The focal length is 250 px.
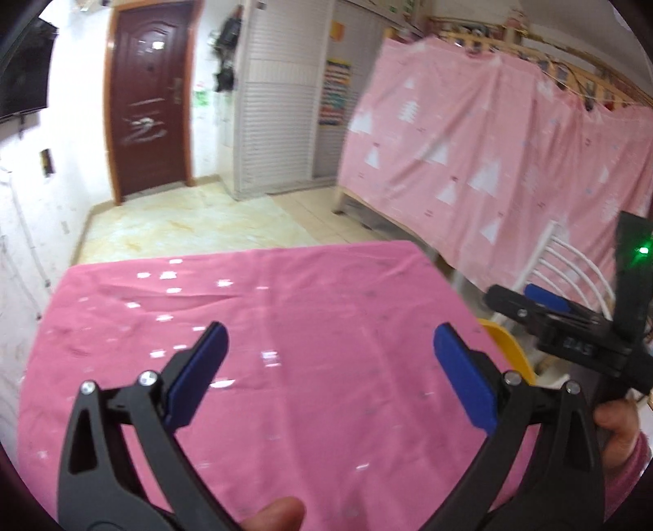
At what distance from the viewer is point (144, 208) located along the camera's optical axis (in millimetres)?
1828

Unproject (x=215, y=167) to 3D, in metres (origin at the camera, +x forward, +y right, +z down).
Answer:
(2.353, -1.219, -0.966)

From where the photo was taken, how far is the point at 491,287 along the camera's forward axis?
6.44 inches

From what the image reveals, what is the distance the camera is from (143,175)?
1.884m

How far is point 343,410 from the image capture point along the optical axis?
18.3 cm

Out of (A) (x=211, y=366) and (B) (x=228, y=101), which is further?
(B) (x=228, y=101)

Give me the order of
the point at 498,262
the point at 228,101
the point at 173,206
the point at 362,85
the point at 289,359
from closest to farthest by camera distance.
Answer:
the point at 289,359 → the point at 498,262 → the point at 228,101 → the point at 173,206 → the point at 362,85

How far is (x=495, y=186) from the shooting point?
111.7 centimetres

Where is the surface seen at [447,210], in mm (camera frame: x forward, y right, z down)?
(1361, 694, -282)

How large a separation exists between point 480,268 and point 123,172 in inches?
118.95

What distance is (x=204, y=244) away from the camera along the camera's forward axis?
155.4 cm

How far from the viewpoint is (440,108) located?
4.070 feet

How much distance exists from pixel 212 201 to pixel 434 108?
192.5 cm

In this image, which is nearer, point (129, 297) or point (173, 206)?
point (129, 297)

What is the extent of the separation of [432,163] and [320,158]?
1.353m

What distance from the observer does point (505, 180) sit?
41.91 inches

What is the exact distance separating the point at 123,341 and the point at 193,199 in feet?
7.297
